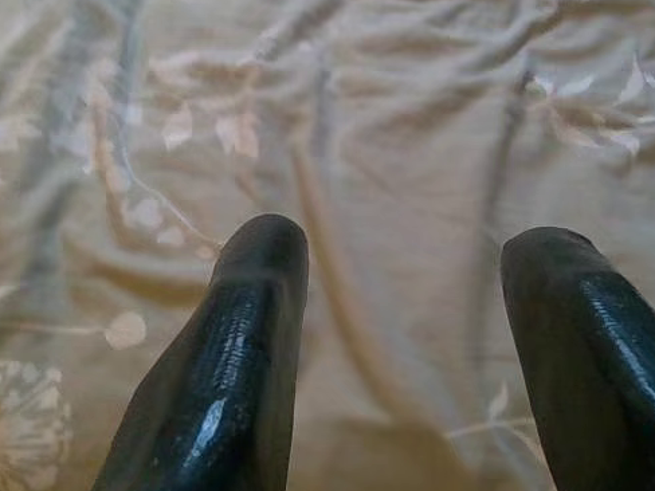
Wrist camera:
quick check: the point at (x=121, y=77) or the point at (x=489, y=328) closer to cam? Tell me briefly.
Closer: the point at (x=489, y=328)

Need the farther of the point at (x=137, y=43) and the point at (x=136, y=201) from the camera. Tell me briefly.
The point at (x=137, y=43), by depth.

Checking: how far is the point at (x=454, y=287) from my camera right now? Answer in a sentence.
The depth is 12.1 inches.

Depth of the point at (x=149, y=173) from the viewer? Tell me briefly.
Approximately 13.3 inches.

Depth of the point at (x=355, y=433) from the viewer? Tell me briefly.
Estimated at 11.1 inches.

how far is it the point at (x=489, y=328) to the point at (x=136, y=201)
Tell me briefly.
Approximately 8.6 inches.

